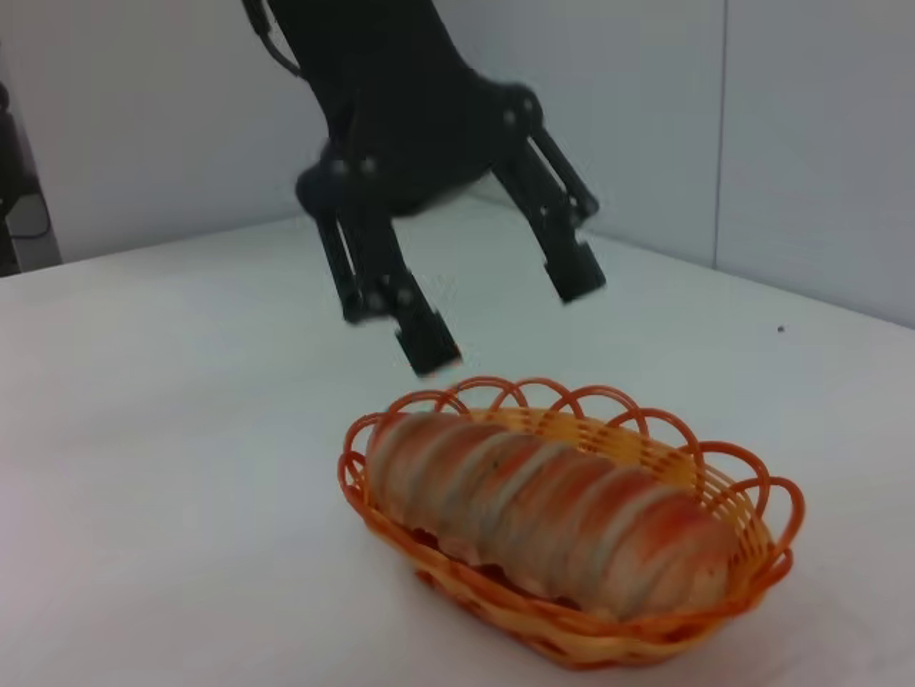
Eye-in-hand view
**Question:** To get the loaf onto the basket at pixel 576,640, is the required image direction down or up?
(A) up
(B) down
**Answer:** (B)

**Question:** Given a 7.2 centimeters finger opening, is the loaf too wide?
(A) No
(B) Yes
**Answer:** (A)

